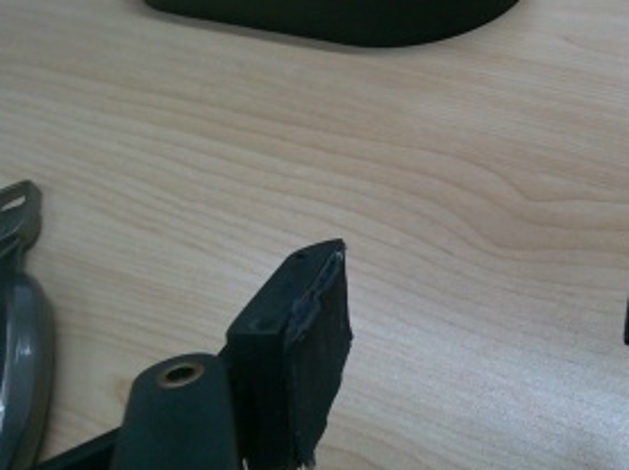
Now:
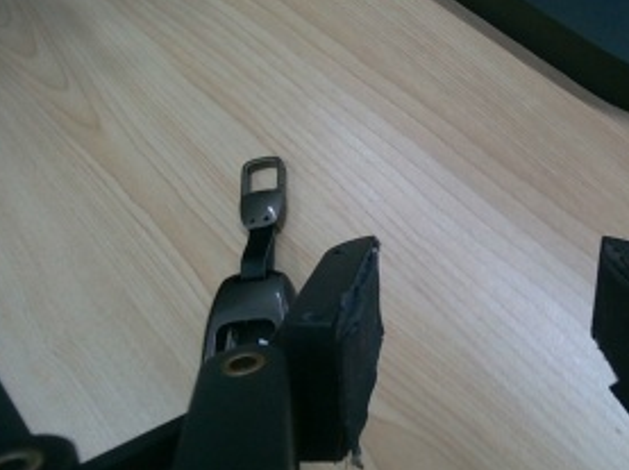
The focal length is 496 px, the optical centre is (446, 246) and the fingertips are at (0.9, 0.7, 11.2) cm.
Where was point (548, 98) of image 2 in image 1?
[307, 61]
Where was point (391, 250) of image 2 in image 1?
[160, 222]
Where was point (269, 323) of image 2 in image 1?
out of view
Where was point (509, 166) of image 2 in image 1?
[277, 119]
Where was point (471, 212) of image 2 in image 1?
[241, 164]
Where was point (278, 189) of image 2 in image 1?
[21, 207]
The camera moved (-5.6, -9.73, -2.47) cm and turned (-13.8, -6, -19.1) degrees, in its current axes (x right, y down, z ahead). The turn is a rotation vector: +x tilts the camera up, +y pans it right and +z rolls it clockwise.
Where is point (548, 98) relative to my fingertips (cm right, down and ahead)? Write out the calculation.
In image 1: (307, 61)
Lens distortion: small
Without the rotation = (307, 61) rotated by (13.8, 6, 19.1) degrees = (443, -118)
Disparity in y = -118 - 98 = -216 px
Pixels from centre = -118 - 246 = -364 px
Depth = (focal length * move down - pixels from centre * move ahead) / disparity = (496 * (-9.73) - (-364) * (-2.47)) / (-216) = (-4826.08 - 899.08) / (-216) = -5725.16 / (-216) = 26.5 cm
Right of the camera = (x - centre x) * depth / focal length = (548 - 446) * 26.5 / 496 = 5.4 cm
Down from the camera = (y - centre y) * depth / focal length = (98 - 246) * 26.5 / 496 = -7.9 cm
From the fingertips = (right, down, depth) - fingertips = (5.4, -7.9, 26.5) - (0.9, 0.7, 11.2) = (4.5, -8.6, 15.3) cm
Between the fingers? no
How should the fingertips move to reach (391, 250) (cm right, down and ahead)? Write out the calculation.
In image 1: (160, 222)
Lens distortion: small
Without the rotation = (160, 222) rotated by (13.8, 6, 19.1) degrees = (253, 18)
Disparity in y = 18 - 250 = -232 px
Pixels from centre = 18 - 246 = -228 px
Depth = (focal length * move down - pixels from centre * move ahead) / disparity = (496 * (-9.73) - (-228) * (-2.47)) / (-232) = (-4826.08 - 563.16) / (-232) = -5389.24 / (-232) = 23.2 cm
Right of the camera = (x - centre x) * depth / focal length = (391 - 446) * 23.2 / 496 = -2.6 cm
Down from the camera = (y - centre y) * depth / focal length = (250 - 246) * 23.2 / 496 = 0.2 cm
From the fingertips = (right, down, depth) - fingertips = (-2.6, 0.2, 23.2) - (0.9, 0.7, 11.2) = (-3.5, -0.5, 12.0) cm
Between the fingers? no
